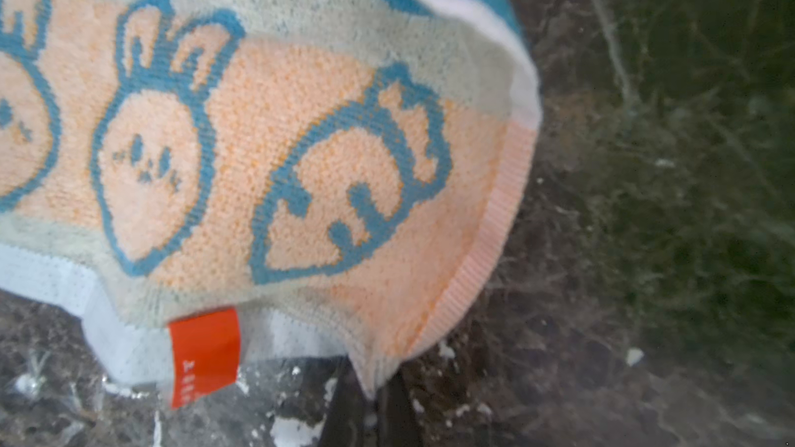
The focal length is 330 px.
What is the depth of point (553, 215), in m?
0.091
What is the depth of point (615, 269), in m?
0.091
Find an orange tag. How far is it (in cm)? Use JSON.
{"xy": [206, 336], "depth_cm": 9.0}
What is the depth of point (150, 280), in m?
0.091
